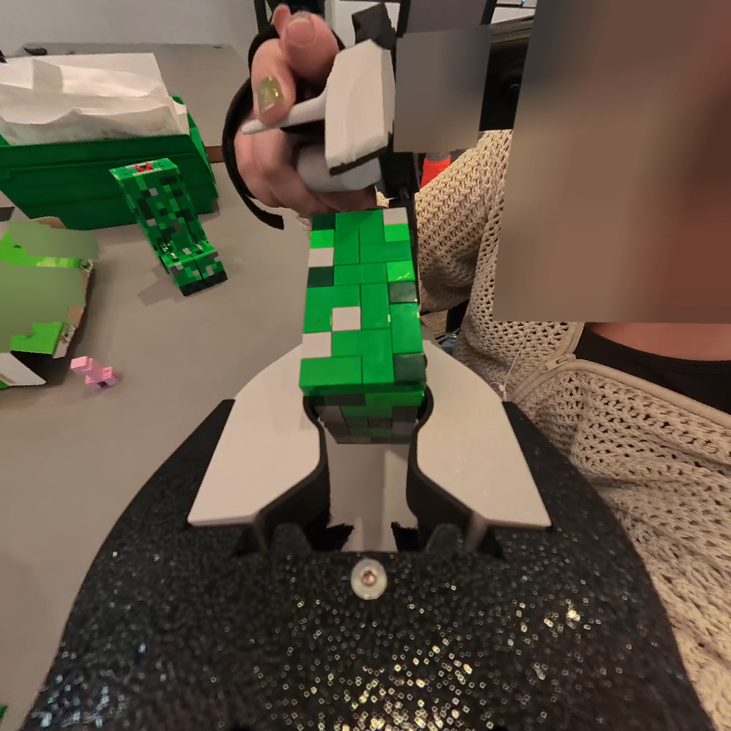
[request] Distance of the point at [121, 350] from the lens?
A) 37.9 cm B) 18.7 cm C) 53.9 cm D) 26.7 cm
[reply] A
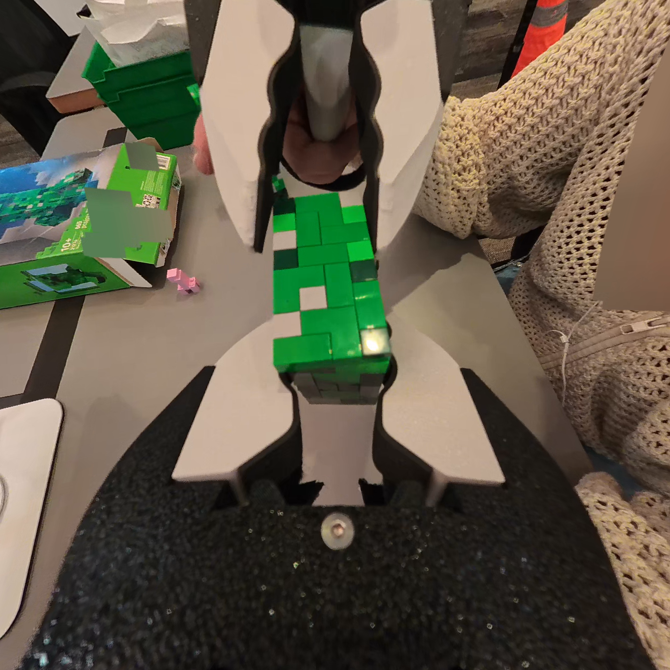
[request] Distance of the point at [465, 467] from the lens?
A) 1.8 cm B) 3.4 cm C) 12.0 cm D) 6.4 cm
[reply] D
